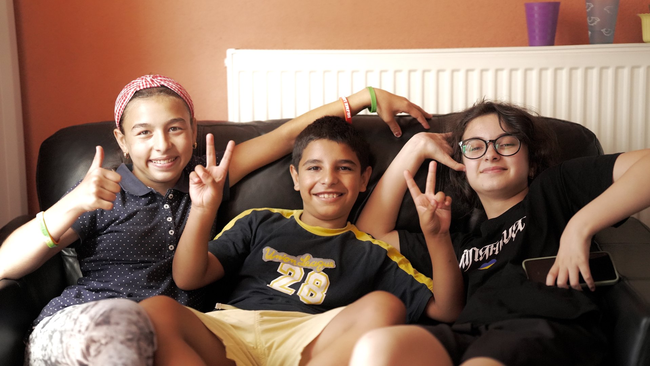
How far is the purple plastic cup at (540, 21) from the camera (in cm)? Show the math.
Edge pixels: (542, 1), (542, 46)
True span ≈ 17.2 cm
Span in pixels = 46 - 1 = 45 px
Focal length ≈ 540 px
Depth = focal length * true span / span in pixels = 540 * 17.2 / 45 = 206.4 cm
